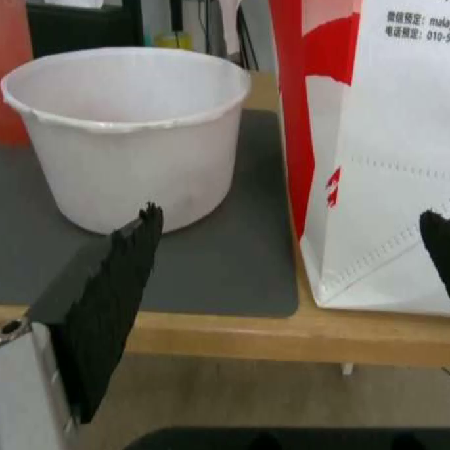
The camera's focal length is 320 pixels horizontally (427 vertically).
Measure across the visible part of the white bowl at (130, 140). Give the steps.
Physical size ≈ 17.9 cm
Edges: (31, 142), (237, 138)
Apparent size = √((237 − 31)² + (142 − 138)²) = 206 px
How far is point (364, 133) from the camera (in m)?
0.212
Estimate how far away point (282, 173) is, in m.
0.424
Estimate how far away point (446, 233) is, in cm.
10.9
